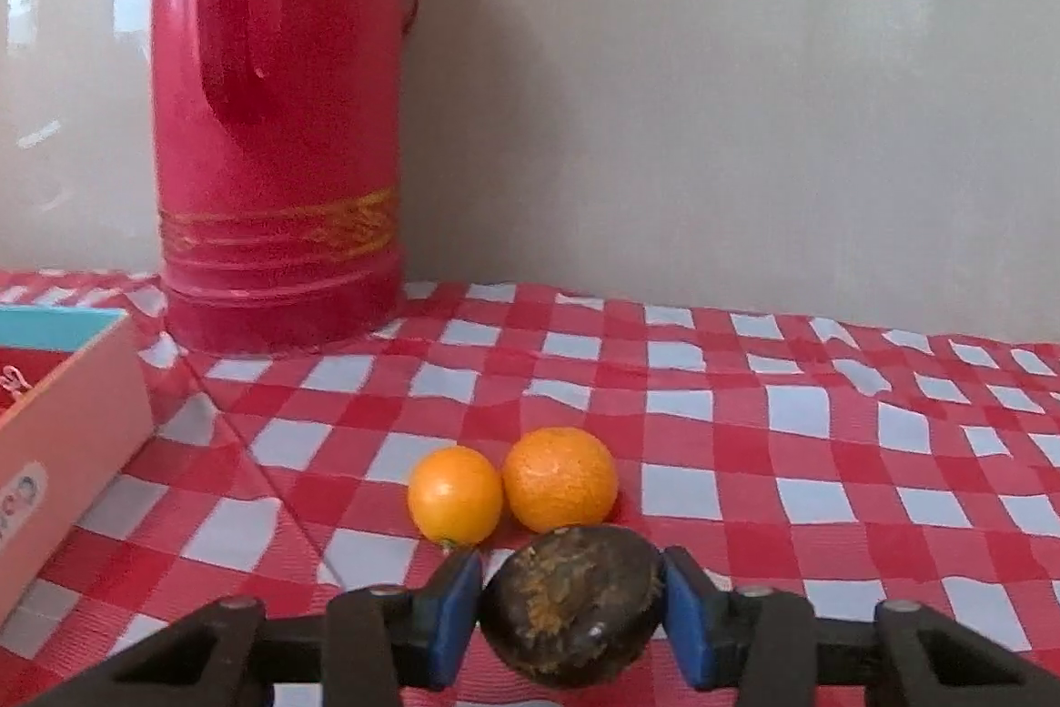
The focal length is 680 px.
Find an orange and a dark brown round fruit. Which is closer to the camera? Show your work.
Orange: pixel (560, 475), depth ~ 22.0 cm
Dark brown round fruit: pixel (570, 611), depth ~ 11.4 cm
Depths: 11.4 < 22.0
Closer: dark brown round fruit
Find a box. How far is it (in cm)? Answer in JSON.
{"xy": [34, 421], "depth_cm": 17.5}
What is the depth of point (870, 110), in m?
0.389
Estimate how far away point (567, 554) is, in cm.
12.3
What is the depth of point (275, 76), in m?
0.269
